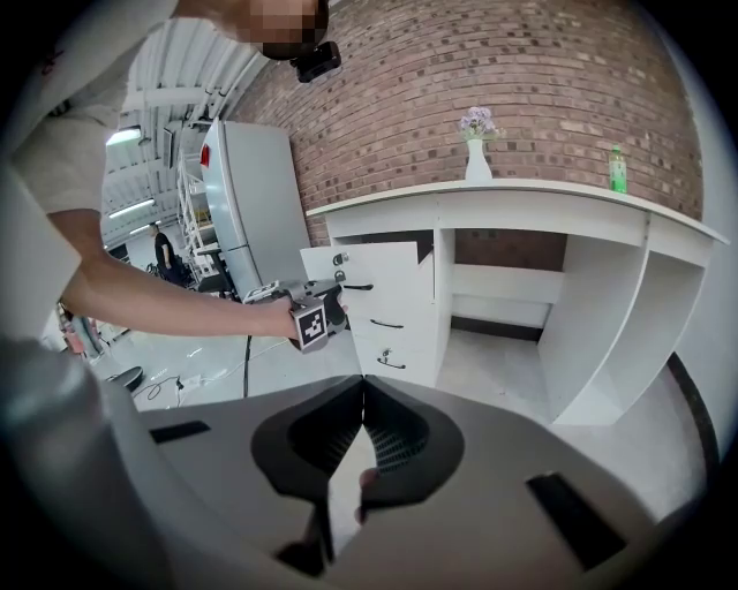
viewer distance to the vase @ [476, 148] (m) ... 0.46
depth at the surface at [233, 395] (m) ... 0.71
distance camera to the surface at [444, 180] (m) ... 0.73
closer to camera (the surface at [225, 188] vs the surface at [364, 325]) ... surface at [364, 325]
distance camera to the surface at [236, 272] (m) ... 1.11
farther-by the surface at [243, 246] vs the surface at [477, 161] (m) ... 0.43
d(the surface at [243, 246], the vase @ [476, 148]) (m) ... 1.25
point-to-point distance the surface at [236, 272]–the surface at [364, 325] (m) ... 1.10
